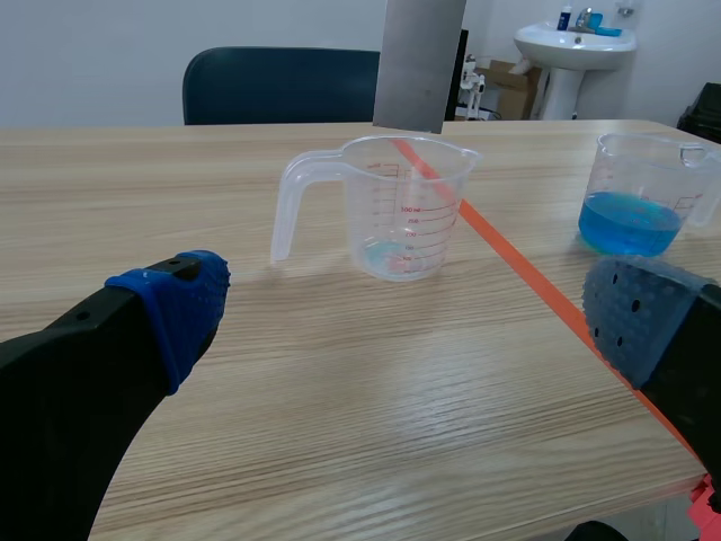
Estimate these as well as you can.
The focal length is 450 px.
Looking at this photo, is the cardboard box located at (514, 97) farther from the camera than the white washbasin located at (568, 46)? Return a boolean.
true

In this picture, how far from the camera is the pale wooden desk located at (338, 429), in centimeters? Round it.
Roughly 23 centimeters from the viewpoint.

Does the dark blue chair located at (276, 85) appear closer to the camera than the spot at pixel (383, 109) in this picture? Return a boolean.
false

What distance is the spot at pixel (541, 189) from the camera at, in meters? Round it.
0.50 meters from the camera.

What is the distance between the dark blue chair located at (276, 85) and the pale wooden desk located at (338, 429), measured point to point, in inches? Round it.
~27 inches

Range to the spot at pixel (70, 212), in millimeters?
Around 394 millimeters.

